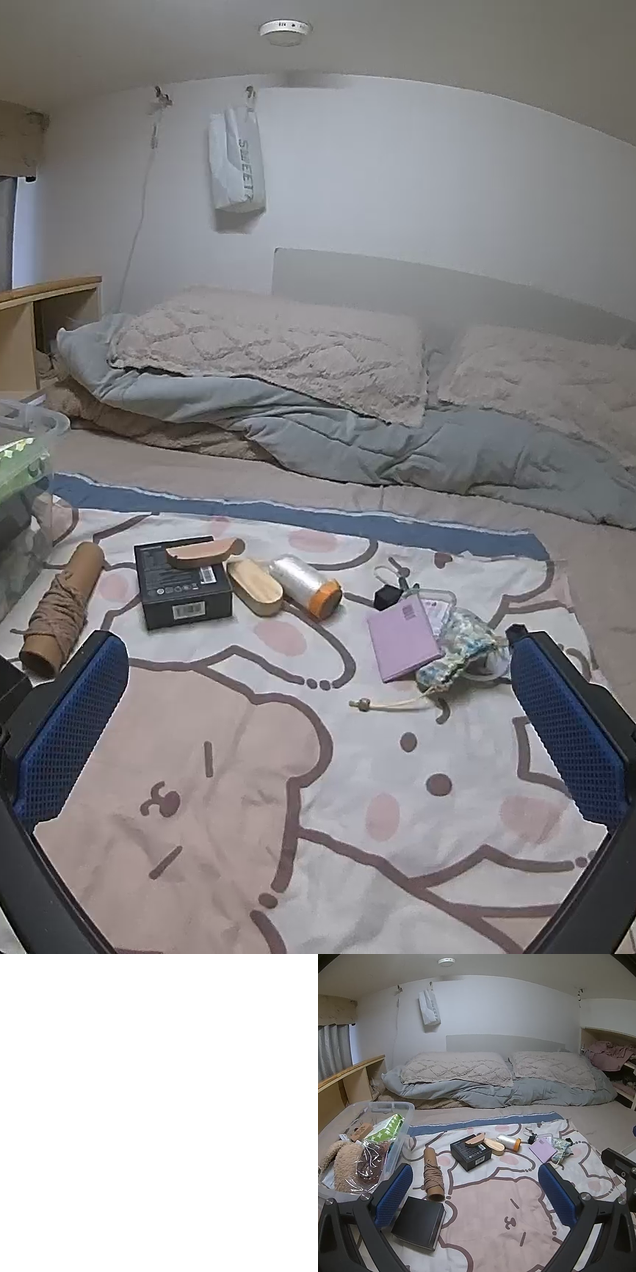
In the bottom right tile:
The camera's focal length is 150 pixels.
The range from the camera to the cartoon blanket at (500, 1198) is 34.5 cm.
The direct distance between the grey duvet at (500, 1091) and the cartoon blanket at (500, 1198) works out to 62.5 cm.
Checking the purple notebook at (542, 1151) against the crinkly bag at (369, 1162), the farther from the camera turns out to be the purple notebook.
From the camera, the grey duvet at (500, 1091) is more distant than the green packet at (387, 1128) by 49.8 cm.
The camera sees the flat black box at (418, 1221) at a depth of 24.2 cm.
